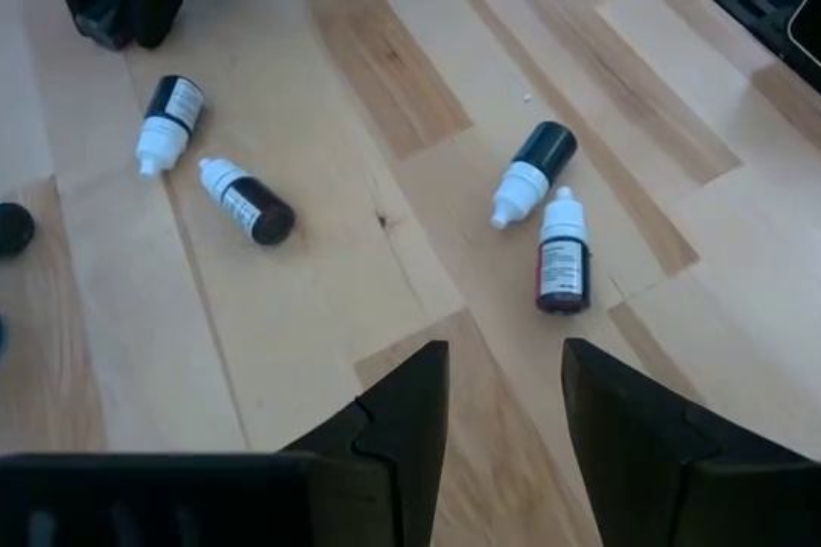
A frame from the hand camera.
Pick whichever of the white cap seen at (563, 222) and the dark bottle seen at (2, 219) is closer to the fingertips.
the white cap
